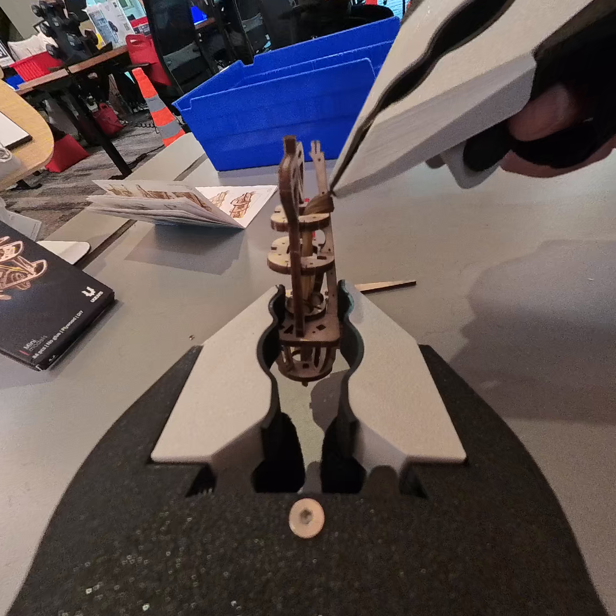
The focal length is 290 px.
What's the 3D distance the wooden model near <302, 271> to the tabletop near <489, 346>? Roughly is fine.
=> About 14 centimeters, straight-line.
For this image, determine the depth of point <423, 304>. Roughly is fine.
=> Roughly 21 centimeters.
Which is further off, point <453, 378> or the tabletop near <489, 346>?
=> The tabletop near <489, 346> lies farther out.
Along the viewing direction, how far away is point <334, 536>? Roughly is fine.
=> Roughly 5 centimeters from the viewpoint.
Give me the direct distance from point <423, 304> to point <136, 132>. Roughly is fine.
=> Just about 477 centimeters.
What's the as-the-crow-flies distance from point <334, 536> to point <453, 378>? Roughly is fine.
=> About 5 centimeters apart.
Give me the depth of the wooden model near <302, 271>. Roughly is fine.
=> 11 centimeters or so.
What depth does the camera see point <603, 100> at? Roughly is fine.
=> 9 centimeters, roughly.
